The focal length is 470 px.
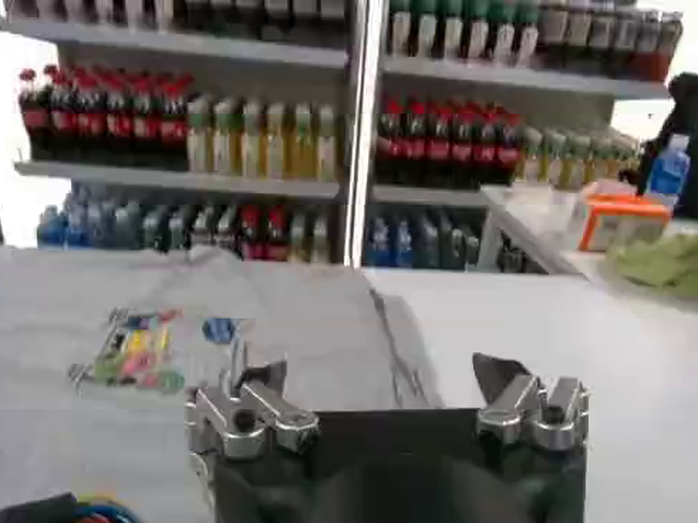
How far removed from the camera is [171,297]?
21.90 inches

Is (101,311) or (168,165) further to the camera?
(168,165)

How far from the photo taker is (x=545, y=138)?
1385 mm

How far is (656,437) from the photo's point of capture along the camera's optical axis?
1.295 feet

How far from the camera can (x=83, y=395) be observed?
393mm

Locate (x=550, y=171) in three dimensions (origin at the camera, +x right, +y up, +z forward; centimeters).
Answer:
(61.7, 27.5, 140.7)

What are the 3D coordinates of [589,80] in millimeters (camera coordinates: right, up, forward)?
(697, 525, 1330)

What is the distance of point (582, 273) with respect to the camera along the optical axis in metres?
0.749

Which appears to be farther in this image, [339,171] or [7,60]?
[7,60]

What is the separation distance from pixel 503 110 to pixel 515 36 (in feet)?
0.744

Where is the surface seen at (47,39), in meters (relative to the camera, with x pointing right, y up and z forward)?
(-0.855, 0.631, 1.380)

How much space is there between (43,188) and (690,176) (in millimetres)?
2313

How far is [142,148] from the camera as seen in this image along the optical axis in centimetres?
136.2

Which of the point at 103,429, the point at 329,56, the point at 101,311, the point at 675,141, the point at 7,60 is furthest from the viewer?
the point at 7,60

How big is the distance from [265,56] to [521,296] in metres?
0.987

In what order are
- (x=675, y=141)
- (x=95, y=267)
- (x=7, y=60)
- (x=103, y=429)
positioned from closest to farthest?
(x=103, y=429) < (x=95, y=267) < (x=675, y=141) < (x=7, y=60)

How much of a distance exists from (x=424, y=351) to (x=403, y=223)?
3.627 feet

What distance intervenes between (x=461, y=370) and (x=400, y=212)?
119.4 cm

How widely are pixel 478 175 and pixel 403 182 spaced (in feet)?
0.761

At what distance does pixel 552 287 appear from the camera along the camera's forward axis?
2.212 feet

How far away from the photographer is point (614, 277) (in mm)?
735

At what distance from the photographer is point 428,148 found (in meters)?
1.381

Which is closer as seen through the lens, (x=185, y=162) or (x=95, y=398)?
(x=95, y=398)
